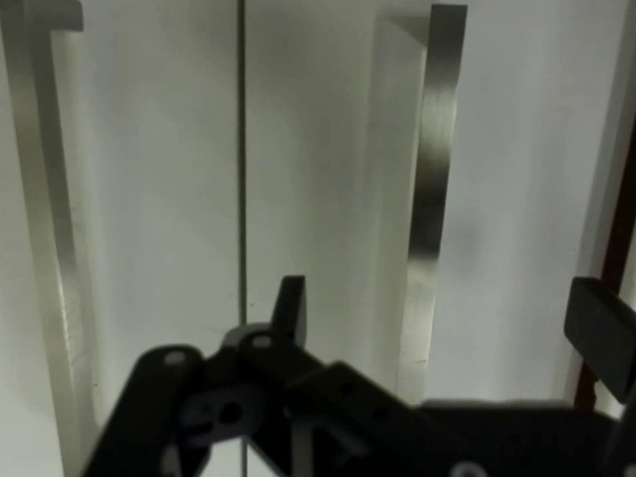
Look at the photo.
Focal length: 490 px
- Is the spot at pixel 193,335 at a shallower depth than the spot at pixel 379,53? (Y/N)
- N
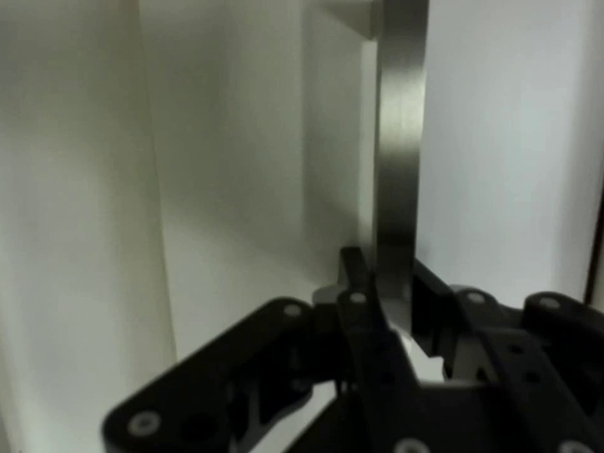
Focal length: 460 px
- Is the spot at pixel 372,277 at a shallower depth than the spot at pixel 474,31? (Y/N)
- Y
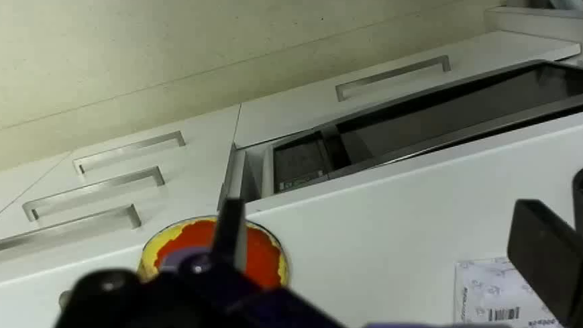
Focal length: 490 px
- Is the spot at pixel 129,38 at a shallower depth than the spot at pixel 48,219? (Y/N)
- N
